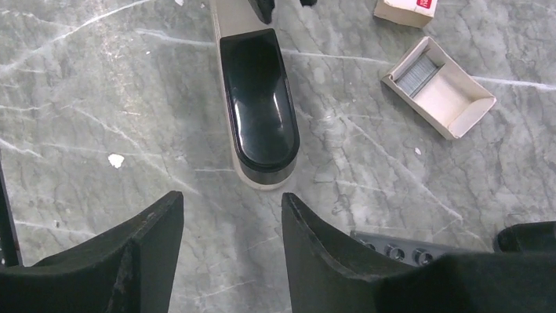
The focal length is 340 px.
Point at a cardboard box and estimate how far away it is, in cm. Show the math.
Location: (427, 79)
Opposite edges: (403, 56), (475, 123)
Size in pixels = sqrt((475 - 403)^2 + (123 - 56)^2) = 98 px
True size ≈ 5.4 cm
Depth = focal length * true size / size in pixels = 340 * 5.4 / 98 = 18.7 cm
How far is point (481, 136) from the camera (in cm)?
20.0
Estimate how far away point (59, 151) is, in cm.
21.1
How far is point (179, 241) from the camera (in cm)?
14.0
